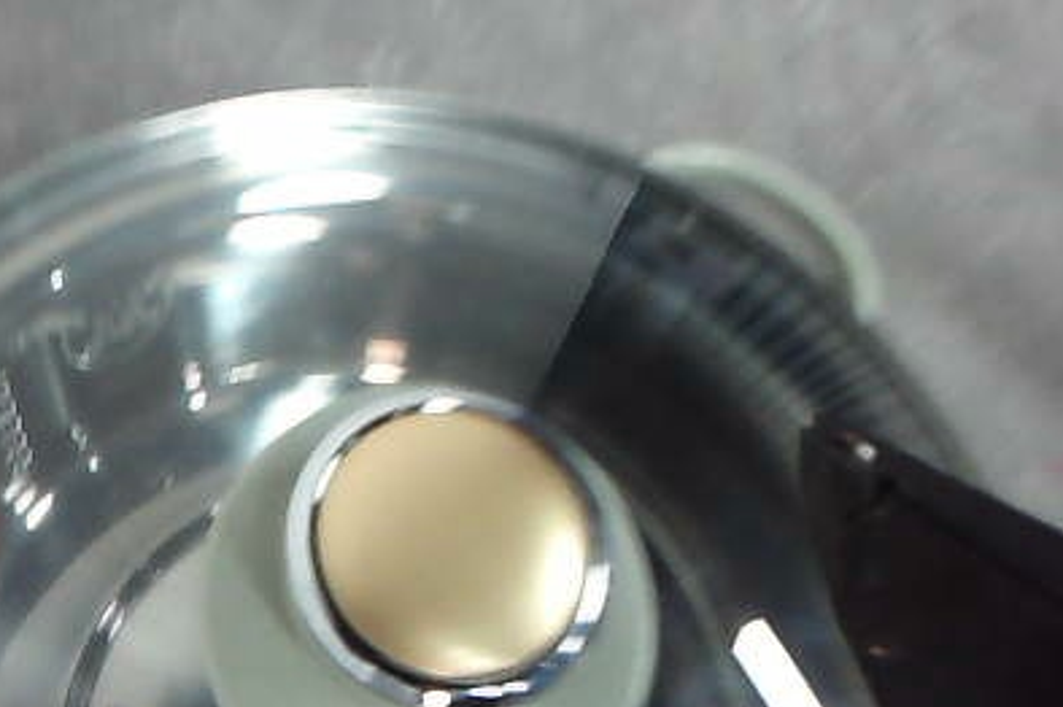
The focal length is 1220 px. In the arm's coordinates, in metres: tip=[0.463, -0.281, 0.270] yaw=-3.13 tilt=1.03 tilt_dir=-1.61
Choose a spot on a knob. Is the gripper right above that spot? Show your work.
Knob: at (438, 605)
Going straight down, the gripper lands at: (367, 616)
Gap right in the picture ≈ 0.010 m
Gap up in the picture ≈ 0.001 m
Picture right, in the arm's axes = (cos(yaw), sin(yaw)) = (cos(-3.13), sin(-3.13)) = (-1.000, -0.012)
Picture up, in the arm's axes = (-sin(yaw), cos(yaw)) = (0.012, -1.000)
Move = gap right * picture right + gap up * picture up = 0.010 * (-1.000, -0.012) + 0.001 * (0.012, -1.000) = (-0.010, -0.001) m
New position = tip + move = (0.463, -0.281) + (-0.010, -0.001) = (0.453, -0.282) m
Distance to move = sqrt((-0.010)^2 + (-0.001)^2) = 0.010 m
Lined up (within 0.02 m)? 0.010 < 0.02, so yes
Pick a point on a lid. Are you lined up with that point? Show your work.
Lid: at (182, 295)
Going straight down, the gripper lands at: (367, 616)
Gap right in the picture ≈ -0.039 m
Gap up in the picture ≈ 0.095 m
Picture right, in the arm's axes = (cos(yaw), sin(yaw)) = (cos(-3.13), sin(-3.13)) = (-1.000, -0.012)
Picture up, in the arm's axes = (-sin(yaw), cos(yaw)) = (0.012, -1.000)
Move = gap right * picture right + gap up * picture up = -0.039 * (-1.000, -0.012) + 0.095 * (0.012, -1.000) = (0.040, -0.095) m
New position = tip + move = (0.463, -0.281) + (0.040, -0.095) = (0.503, -0.376) m
Distance to move = sqrt(0.040^2 + (-0.095)^2) = 0.103 m
Lined up (within 0.02 m)? 0.103 >= 0.02, so no
